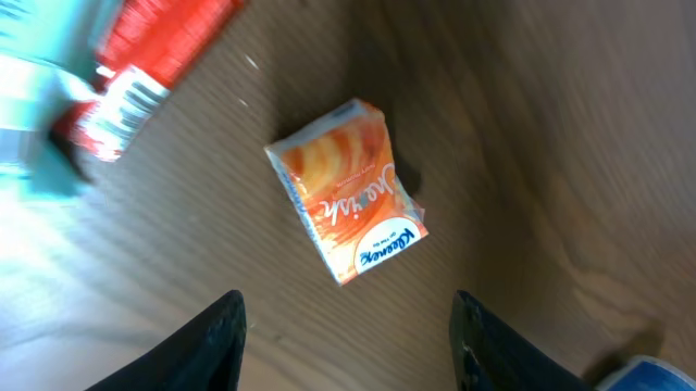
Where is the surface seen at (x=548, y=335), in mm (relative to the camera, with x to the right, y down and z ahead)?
(176, 122, 302)

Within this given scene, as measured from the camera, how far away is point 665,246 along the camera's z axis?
337mm

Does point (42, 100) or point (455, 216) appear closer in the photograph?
point (42, 100)

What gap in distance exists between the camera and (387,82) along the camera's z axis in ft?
0.599

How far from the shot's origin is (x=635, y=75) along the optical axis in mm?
254

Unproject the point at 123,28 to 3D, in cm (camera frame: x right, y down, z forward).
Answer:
(-8.0, -6.0, 12.7)

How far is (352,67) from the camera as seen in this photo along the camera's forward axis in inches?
6.82

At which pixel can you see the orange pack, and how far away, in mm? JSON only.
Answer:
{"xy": [348, 190], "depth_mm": 154}

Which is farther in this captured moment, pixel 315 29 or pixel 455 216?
pixel 455 216

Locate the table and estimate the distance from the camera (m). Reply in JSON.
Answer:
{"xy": [544, 162], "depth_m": 0.242}

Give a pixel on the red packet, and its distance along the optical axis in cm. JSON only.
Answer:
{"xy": [163, 43], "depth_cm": 13.2}

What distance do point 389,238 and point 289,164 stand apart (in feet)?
0.198

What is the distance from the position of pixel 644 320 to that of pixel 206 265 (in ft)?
1.421

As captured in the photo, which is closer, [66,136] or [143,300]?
[66,136]

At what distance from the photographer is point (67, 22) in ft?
0.368

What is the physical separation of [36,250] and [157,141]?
6.6 centimetres

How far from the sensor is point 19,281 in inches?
5.68

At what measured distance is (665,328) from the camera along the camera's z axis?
1.258 ft

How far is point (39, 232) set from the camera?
0.467 ft

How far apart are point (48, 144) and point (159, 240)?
0.185 ft
